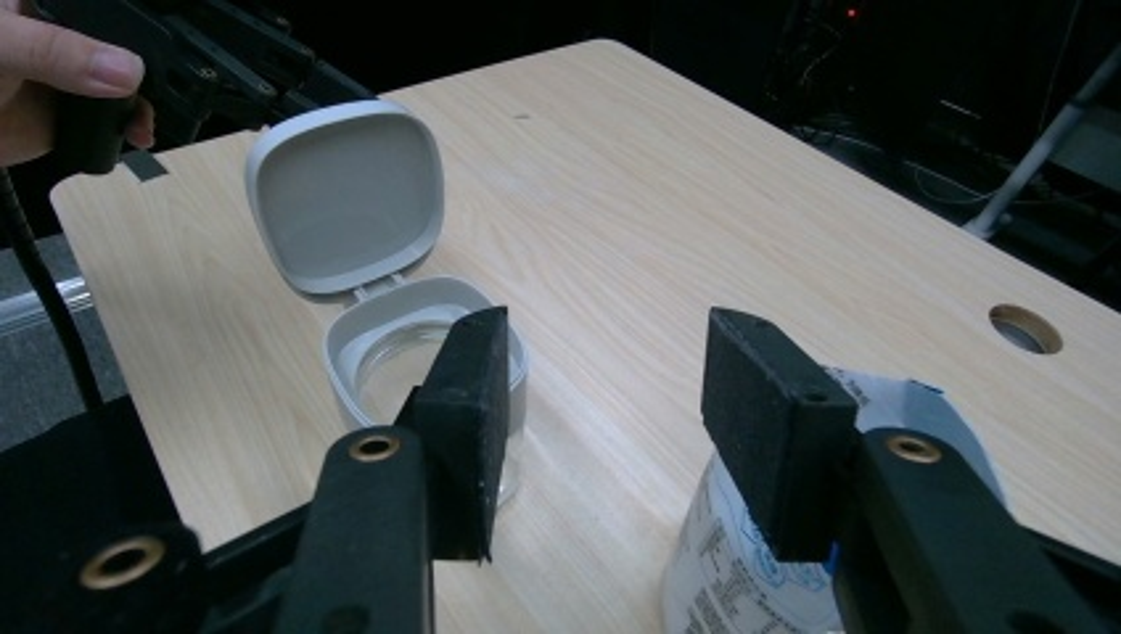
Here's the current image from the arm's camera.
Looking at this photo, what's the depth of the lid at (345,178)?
222 mm
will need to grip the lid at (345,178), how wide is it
73 mm
